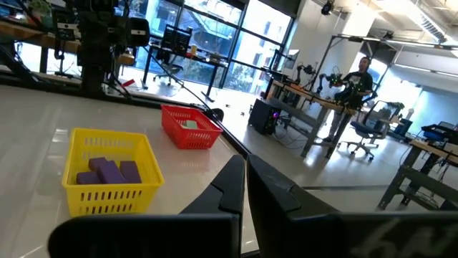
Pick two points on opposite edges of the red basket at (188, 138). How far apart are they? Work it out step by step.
True size ~ 13.7 cm
Edge pixels: (163, 127), (217, 127)
Apparent size = 217 - 163 = 54 px
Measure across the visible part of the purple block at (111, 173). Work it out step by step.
True size ~ 2.8 cm
Edge pixels: (101, 180), (119, 169)
Apparent size = sqrt((119 - 101)**2 + (180 - 169)**2) = 21 px
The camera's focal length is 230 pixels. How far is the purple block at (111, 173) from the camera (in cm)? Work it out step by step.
Depth = focal length * true size / apparent size = 230 * 2.8 / 21 = 30.7 cm
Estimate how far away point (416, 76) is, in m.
4.394
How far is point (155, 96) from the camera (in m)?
0.807
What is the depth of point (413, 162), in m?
2.304
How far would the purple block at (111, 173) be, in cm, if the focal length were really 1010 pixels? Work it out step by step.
Depth = focal length * true size / apparent size = 1010 * 2.8 / 21 = 134.7 cm
